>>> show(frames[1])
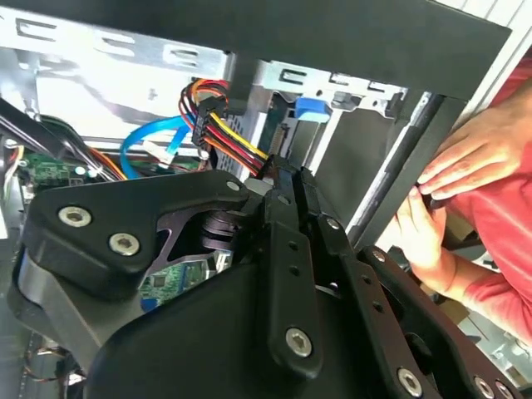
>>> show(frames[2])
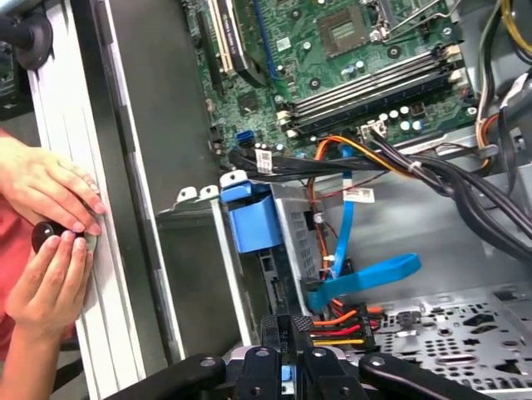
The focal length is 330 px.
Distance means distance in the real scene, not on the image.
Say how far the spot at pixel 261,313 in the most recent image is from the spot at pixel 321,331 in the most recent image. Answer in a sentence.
The direct distance between the spot at pixel 261,313 in the most recent image and the spot at pixel 321,331 in the most recent image works out to 4.1 centimetres.
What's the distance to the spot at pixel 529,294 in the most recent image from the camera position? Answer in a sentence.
Along the camera's viewing axis, the spot at pixel 529,294 in the most recent image is 26.6 centimetres out.
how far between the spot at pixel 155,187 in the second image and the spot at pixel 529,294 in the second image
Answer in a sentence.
A straight line from the spot at pixel 155,187 in the second image to the spot at pixel 529,294 in the second image would be 30.5 centimetres long.
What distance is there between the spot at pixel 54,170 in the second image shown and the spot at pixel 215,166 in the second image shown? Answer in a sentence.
The direct distance between the spot at pixel 54,170 in the second image shown and the spot at pixel 215,166 in the second image shown works out to 24.7 centimetres.
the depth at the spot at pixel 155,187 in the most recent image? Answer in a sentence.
From the look of it, the spot at pixel 155,187 in the most recent image is 22.1 centimetres from the camera.
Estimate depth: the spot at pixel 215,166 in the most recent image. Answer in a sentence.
The estimated depth of the spot at pixel 215,166 in the most recent image from the camera is 35.1 centimetres.
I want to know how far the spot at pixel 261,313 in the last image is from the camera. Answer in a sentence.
The distance between the camera and the spot at pixel 261,313 in the last image comes out to 19.7 centimetres.
